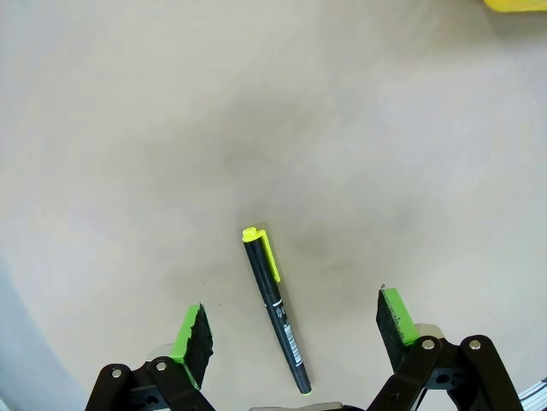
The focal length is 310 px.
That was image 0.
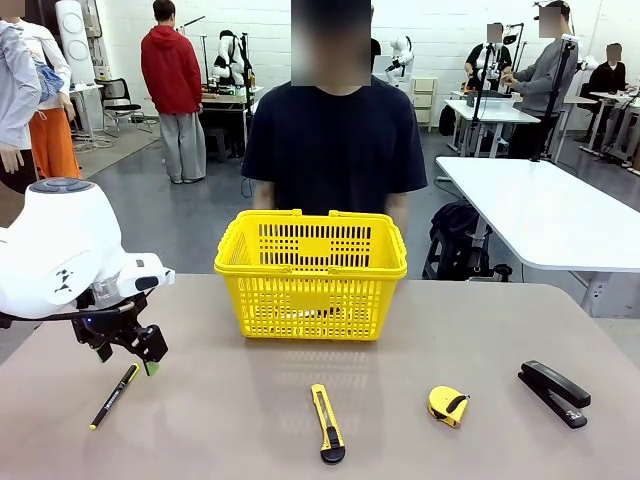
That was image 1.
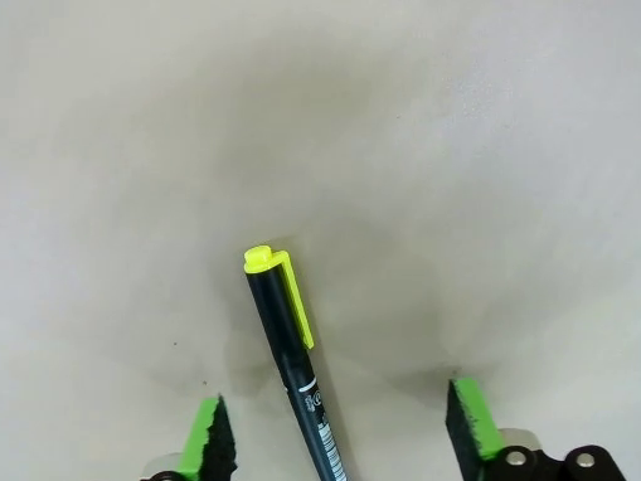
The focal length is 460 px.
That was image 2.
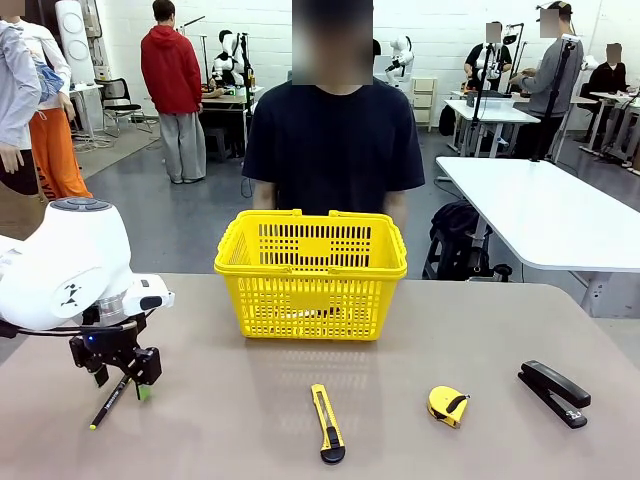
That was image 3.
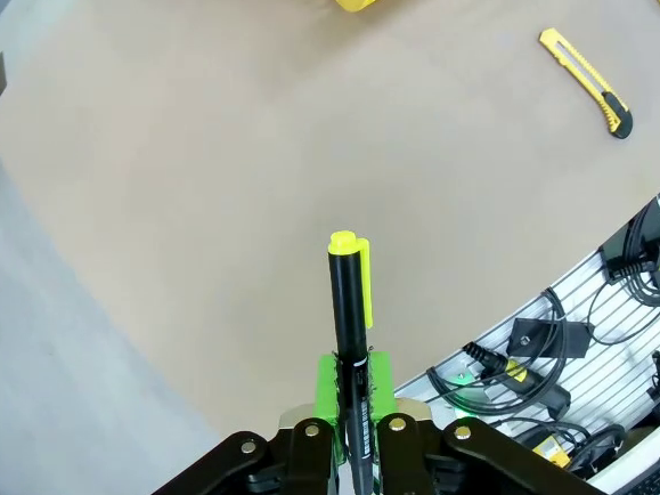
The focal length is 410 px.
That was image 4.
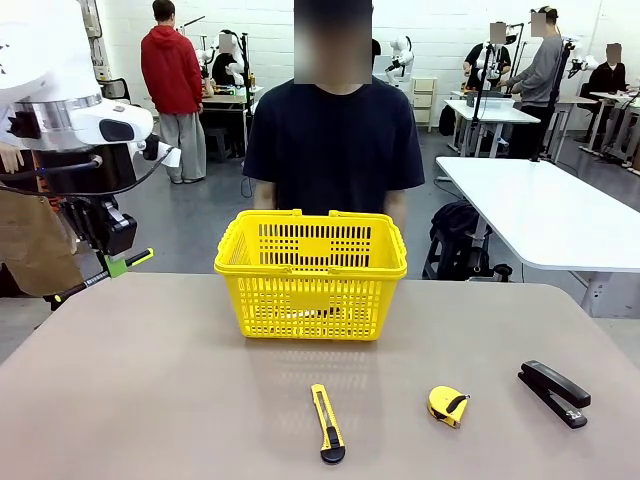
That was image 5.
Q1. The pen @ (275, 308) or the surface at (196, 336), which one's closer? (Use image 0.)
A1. the surface at (196, 336)

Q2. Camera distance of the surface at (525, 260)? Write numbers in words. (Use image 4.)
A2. four hundred seven millimetres

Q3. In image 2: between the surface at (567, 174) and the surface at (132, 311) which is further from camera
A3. the surface at (132, 311)

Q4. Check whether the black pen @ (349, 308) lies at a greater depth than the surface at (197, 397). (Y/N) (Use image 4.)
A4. N

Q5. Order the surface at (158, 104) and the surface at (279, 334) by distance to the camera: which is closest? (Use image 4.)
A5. the surface at (158, 104)

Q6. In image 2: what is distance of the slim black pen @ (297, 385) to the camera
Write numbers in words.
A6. one hundred forty-three millimetres

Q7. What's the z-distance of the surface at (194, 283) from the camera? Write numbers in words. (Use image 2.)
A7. one hundred forty-five millimetres

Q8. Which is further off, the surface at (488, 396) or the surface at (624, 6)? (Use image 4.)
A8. the surface at (488, 396)

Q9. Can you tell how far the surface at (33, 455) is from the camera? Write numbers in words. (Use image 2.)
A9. one hundred eighty-four millimetres

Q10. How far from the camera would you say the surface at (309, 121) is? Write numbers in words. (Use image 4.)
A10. three hundred eighty-three millimetres

